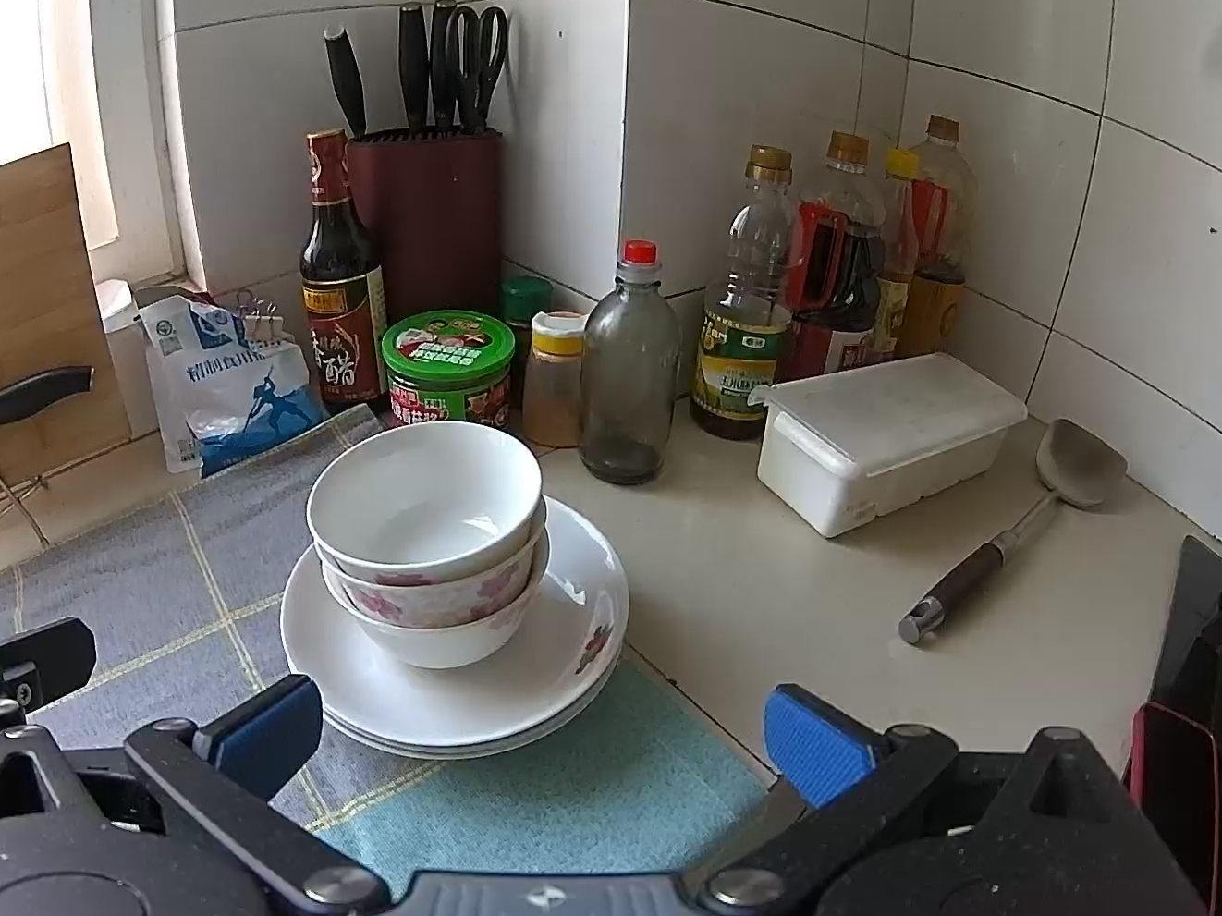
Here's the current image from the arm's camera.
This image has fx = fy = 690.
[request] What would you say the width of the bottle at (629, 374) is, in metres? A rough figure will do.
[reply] 0.07 metres.
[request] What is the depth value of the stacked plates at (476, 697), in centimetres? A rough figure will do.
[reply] 34 centimetres.
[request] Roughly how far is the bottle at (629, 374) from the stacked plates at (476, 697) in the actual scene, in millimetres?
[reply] 248 millimetres.
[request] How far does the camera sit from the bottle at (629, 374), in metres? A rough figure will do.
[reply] 0.47 metres.
